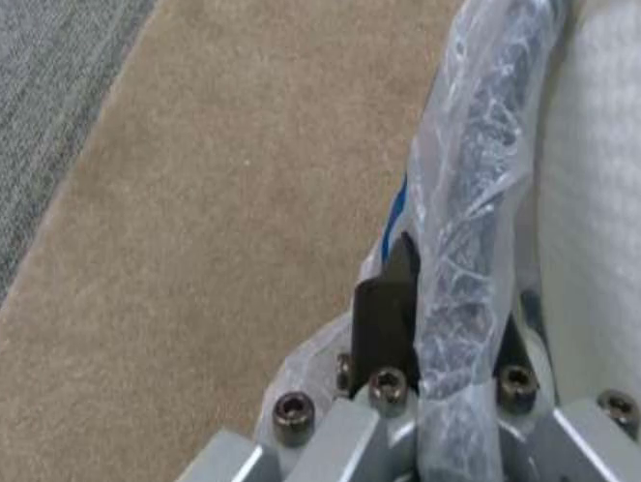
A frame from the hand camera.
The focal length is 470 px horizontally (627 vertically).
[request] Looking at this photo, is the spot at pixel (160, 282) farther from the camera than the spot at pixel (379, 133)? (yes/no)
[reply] no
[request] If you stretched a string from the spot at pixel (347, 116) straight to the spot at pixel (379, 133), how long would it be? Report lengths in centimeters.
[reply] 3.6 cm
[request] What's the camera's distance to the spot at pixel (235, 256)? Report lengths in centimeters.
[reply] 42.3 cm
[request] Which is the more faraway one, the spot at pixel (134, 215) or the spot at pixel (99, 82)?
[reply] the spot at pixel (99, 82)
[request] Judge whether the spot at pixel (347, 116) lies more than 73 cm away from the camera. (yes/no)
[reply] no
